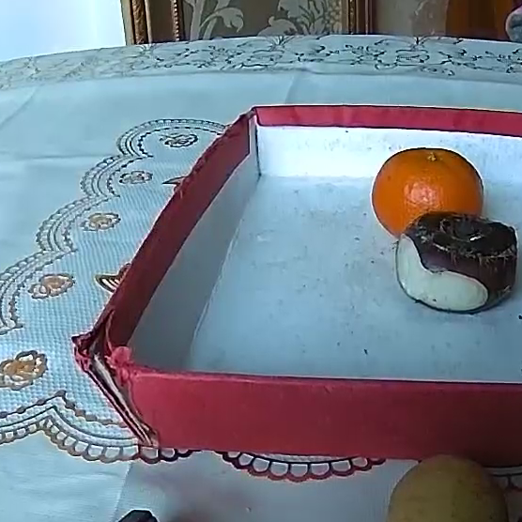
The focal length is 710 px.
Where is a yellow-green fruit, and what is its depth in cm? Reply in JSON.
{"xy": [448, 511], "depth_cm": 14.4}
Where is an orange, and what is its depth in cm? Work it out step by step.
Location: (417, 180)
Endpoints: (372, 199), (477, 173)
Size in pixels = sqrt((477 - 372)^2 + (199 - 173)^2) = 108 px
Actual size: about 4.2 cm
Depth = focal length * actual size / size in pixels = 710 * 4.2 / 108 = 27.6 cm
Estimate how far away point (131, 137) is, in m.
0.387
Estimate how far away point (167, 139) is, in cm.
38.1
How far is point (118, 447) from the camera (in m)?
0.188
